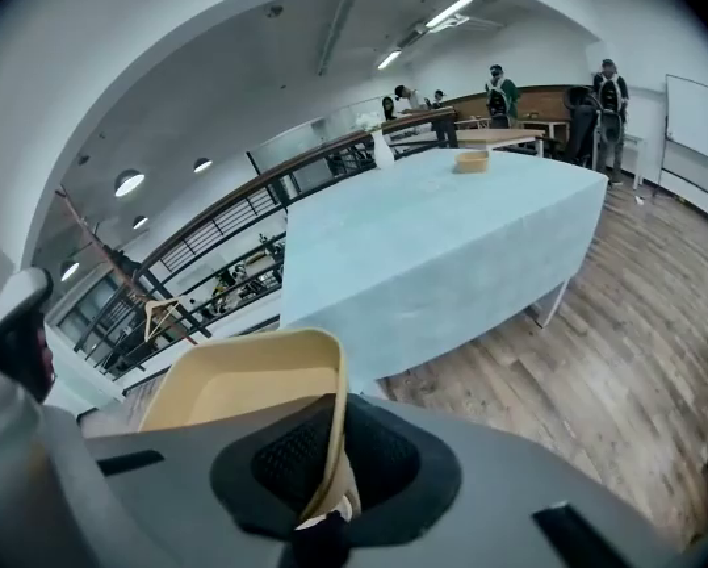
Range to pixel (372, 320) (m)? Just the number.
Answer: 0.343
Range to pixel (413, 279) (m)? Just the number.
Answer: 0.321
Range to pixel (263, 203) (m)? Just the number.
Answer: 6.492
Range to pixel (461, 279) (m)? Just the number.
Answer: 0.350
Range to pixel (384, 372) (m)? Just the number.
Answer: 0.440
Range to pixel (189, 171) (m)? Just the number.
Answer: 4.598
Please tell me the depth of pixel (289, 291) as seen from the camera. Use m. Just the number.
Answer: 0.372
